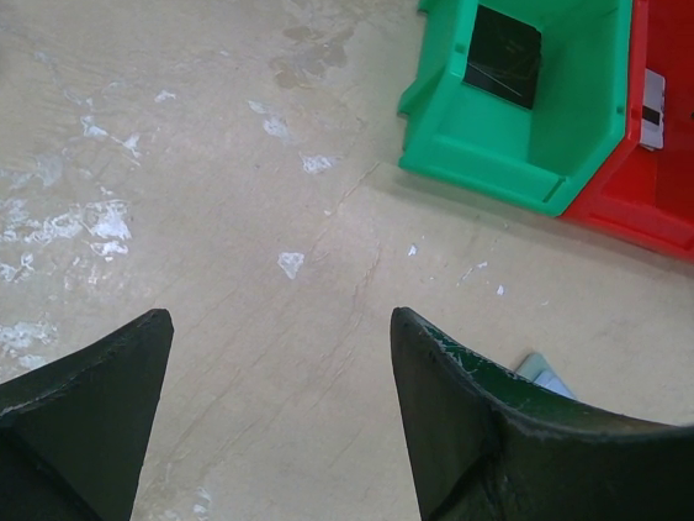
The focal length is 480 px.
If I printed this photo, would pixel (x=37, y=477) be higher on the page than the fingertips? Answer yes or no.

No

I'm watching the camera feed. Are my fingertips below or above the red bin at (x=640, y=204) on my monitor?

Below

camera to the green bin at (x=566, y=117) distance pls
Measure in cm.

32.9

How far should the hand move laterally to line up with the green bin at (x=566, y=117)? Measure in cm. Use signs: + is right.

+19.0

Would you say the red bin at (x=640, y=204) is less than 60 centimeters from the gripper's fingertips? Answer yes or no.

Yes

